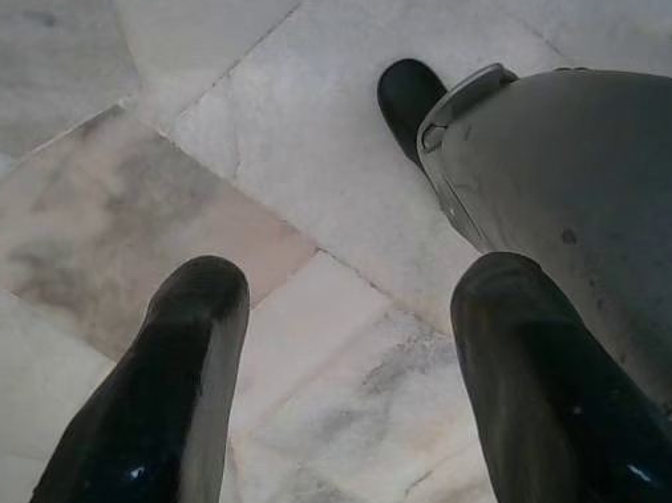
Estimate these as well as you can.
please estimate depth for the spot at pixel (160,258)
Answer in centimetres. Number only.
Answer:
61.5
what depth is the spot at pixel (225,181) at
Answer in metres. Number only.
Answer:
0.588
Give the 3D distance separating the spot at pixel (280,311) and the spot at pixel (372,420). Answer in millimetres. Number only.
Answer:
189
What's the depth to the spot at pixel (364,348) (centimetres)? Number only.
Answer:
64.8
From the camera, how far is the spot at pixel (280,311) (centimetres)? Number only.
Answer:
63.4
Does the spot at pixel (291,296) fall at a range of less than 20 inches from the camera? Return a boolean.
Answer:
false
